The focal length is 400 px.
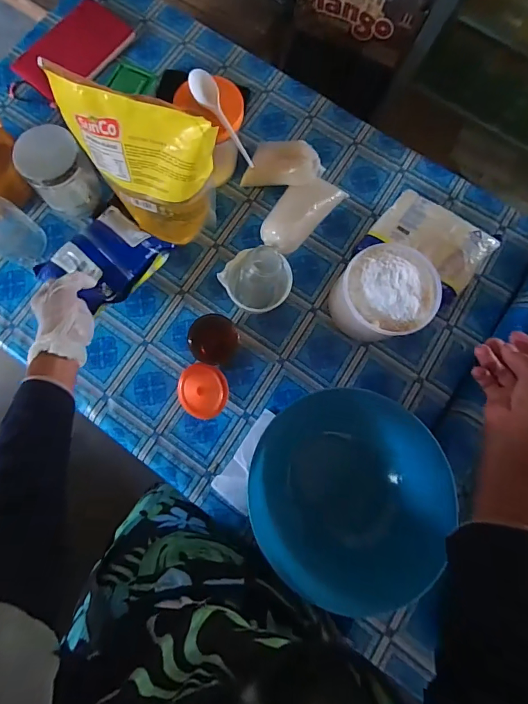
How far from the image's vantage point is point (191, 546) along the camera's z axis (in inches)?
21.02

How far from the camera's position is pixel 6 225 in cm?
53.7

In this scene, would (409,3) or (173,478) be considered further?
(409,3)

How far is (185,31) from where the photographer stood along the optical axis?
25.84 inches

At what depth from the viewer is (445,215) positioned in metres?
0.625

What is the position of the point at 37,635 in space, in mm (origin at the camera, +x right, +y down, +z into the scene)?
(-151, 183, 278)

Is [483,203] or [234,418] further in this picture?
[483,203]

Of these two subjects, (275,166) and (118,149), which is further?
(275,166)

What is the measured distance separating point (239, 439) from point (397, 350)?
27.8cm

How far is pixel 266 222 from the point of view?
0.599 m

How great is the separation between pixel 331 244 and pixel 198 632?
0.534m

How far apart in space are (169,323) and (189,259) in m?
0.110

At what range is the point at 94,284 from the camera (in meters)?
0.525

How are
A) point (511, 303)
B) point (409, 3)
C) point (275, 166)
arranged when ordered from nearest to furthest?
point (275, 166), point (511, 303), point (409, 3)

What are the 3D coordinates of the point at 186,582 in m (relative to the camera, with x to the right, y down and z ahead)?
(-0.085, 0.235, 0.450)

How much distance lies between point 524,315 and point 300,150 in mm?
417

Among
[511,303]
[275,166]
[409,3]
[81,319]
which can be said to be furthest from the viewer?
[409,3]

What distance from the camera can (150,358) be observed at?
0.606 m

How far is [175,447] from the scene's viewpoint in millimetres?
599

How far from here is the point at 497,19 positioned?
978 millimetres

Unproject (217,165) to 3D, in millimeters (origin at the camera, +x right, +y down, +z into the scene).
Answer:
(-77, -308, 606)

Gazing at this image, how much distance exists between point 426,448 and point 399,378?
0.141m
